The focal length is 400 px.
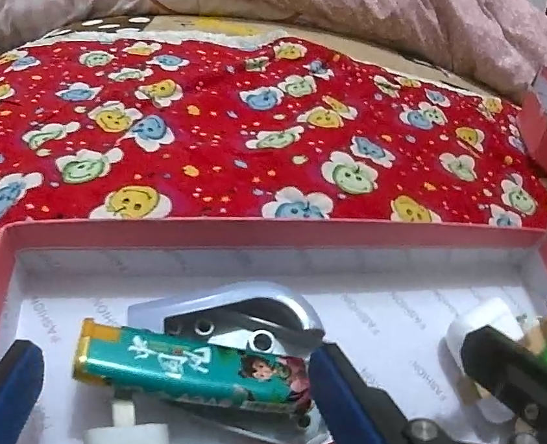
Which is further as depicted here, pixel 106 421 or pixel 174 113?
pixel 174 113

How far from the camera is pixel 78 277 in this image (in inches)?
5.66

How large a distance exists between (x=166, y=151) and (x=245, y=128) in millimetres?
69

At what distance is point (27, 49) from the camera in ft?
1.169

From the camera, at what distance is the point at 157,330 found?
128mm

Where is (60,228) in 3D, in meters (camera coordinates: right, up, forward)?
(-0.078, -0.002, 0.131)

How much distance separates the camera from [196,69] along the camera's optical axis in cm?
34.4

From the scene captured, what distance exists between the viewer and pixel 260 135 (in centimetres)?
27.0

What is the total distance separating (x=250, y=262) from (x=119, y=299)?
0.181ft

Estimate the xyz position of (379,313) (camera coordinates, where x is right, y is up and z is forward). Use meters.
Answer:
(0.049, -0.040, 0.172)

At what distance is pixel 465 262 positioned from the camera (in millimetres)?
193

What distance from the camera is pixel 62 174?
0.198 meters

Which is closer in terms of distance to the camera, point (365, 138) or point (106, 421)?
point (106, 421)

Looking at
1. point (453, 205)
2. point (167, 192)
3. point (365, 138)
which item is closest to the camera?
point (167, 192)

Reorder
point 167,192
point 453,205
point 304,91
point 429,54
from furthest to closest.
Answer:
point 429,54 → point 304,91 → point 453,205 → point 167,192

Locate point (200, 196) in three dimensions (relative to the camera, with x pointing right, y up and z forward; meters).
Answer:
(-0.039, 0.013, 0.208)

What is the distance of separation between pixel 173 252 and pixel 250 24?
494mm

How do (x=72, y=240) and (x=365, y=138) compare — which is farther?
(x=365, y=138)

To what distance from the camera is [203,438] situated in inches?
4.67

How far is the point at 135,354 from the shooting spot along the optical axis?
108mm

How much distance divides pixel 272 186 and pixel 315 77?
190 mm

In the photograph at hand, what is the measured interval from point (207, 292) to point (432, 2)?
657mm

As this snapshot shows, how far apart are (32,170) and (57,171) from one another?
0.016 metres
